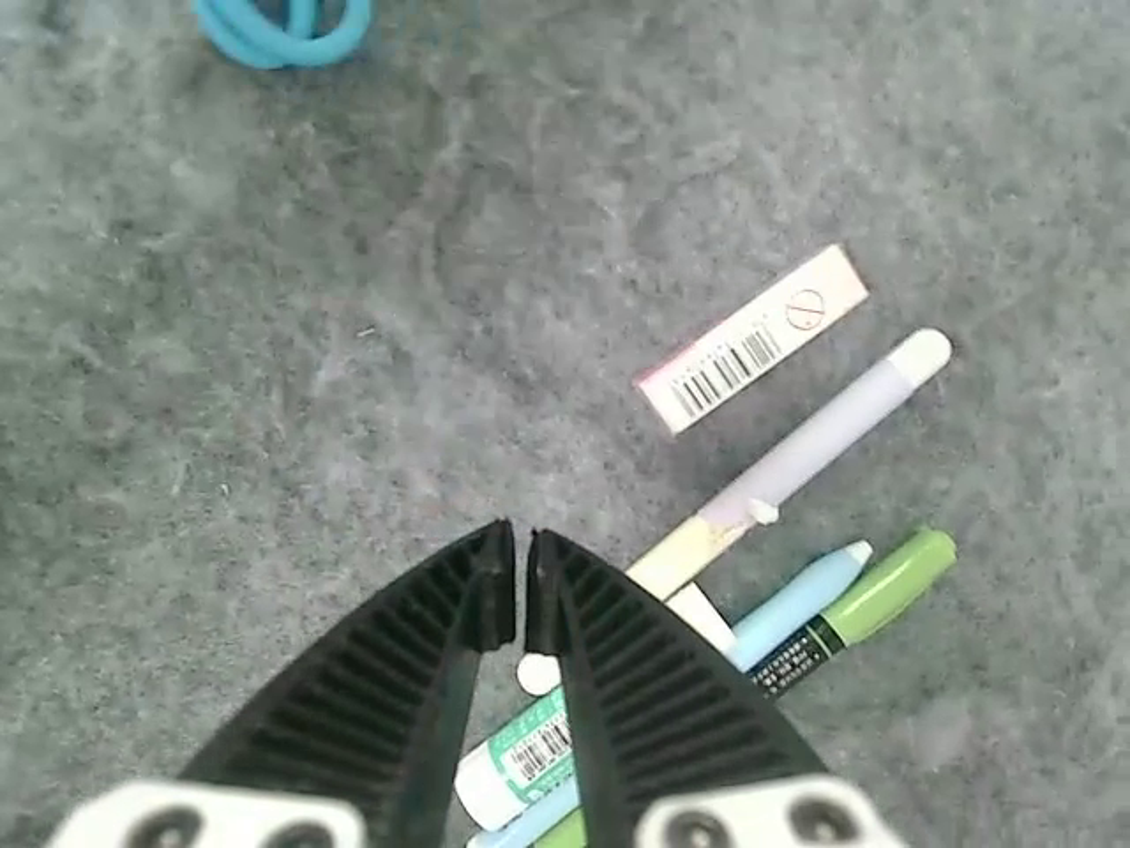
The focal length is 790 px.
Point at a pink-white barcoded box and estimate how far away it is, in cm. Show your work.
Location: (754, 340)
Edges: (655, 410), (853, 268)
Apparent size = √((853 - 655)² + (410 - 268)²) = 244 px
Actual size ≈ 5.9 cm
Distance = focal length × actual size / apparent size = 790 × 5.9 / 244 = 19.1 cm
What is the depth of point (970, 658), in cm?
22.9
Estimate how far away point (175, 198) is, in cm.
18.9
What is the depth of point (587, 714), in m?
0.096
